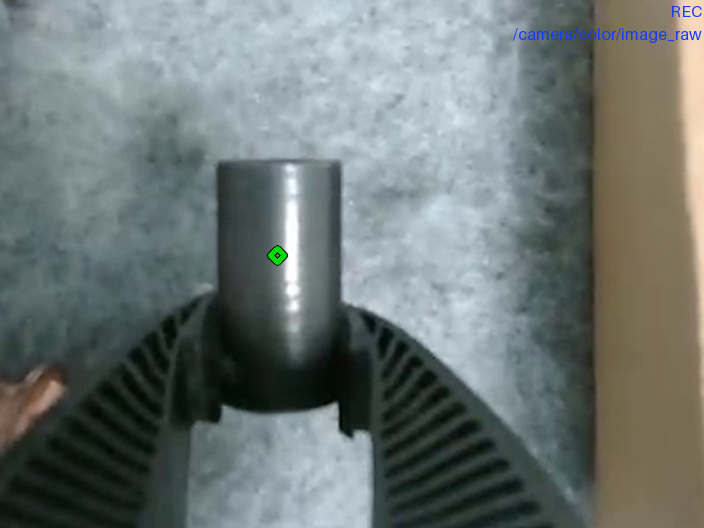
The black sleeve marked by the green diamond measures 0.018 m across.
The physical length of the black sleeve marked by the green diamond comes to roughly 0.036 m.
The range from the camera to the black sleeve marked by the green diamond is 0.113 m.
